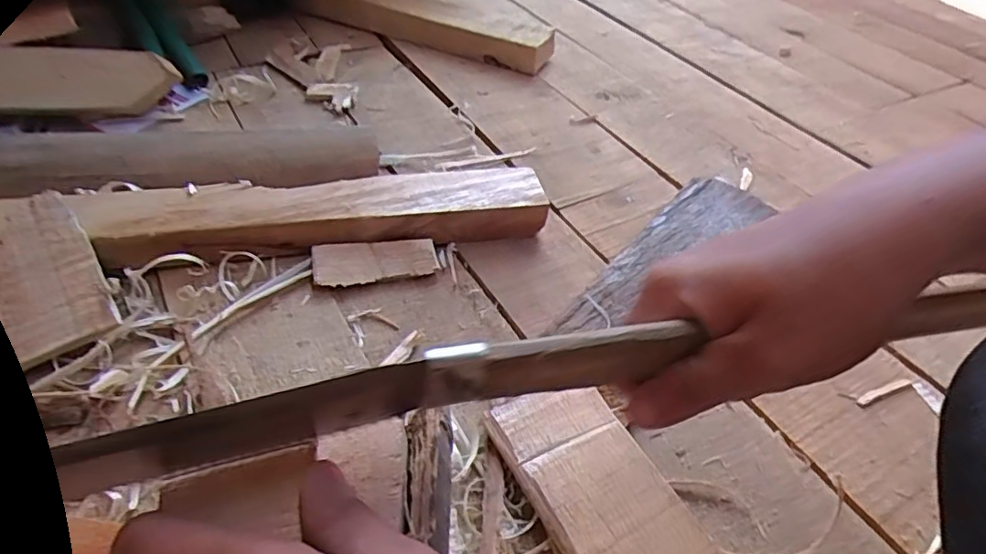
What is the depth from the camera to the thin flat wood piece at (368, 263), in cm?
40.5
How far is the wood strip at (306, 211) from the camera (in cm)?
42.0
